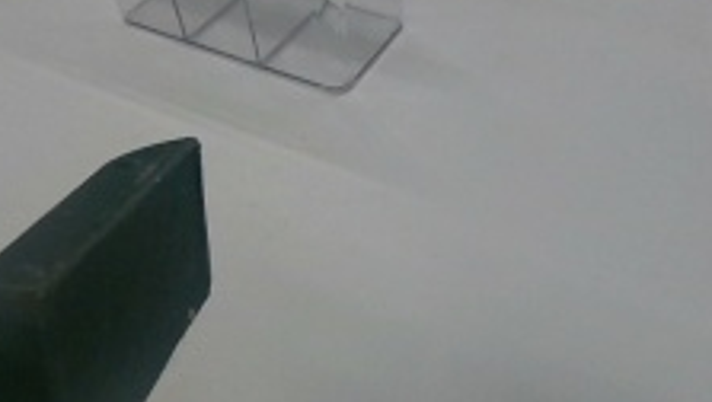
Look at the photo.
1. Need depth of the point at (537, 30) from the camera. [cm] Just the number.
31.1
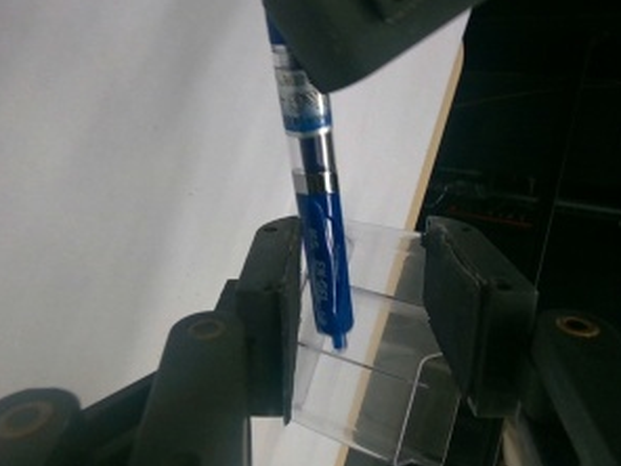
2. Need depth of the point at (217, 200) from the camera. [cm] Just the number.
20.9
